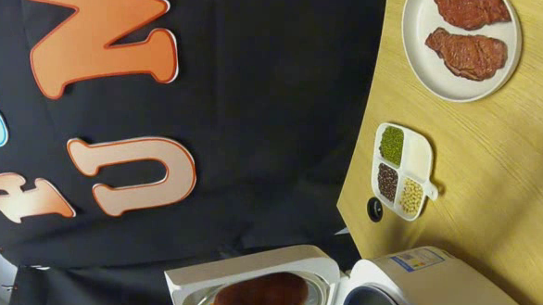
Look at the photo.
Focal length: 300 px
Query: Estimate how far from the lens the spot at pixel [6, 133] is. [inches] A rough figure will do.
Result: 20 in
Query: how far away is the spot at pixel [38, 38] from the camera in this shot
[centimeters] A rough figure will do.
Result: 40 cm
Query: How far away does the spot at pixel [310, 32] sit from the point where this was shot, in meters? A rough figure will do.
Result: 0.54 m
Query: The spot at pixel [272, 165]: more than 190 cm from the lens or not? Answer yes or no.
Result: no
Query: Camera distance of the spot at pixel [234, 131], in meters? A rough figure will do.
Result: 0.68 m
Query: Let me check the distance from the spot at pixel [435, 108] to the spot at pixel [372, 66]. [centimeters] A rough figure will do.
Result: 26 cm
